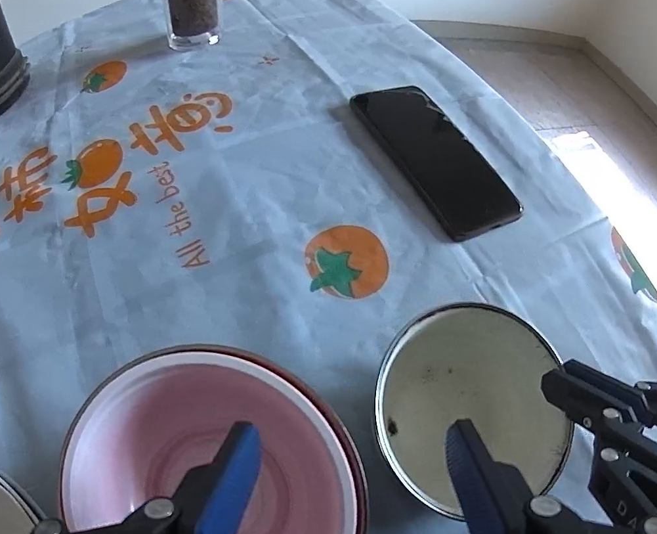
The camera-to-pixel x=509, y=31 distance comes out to 2147 mm.
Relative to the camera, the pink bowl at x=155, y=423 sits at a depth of 158 mm.
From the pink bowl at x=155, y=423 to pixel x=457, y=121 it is 339 mm.
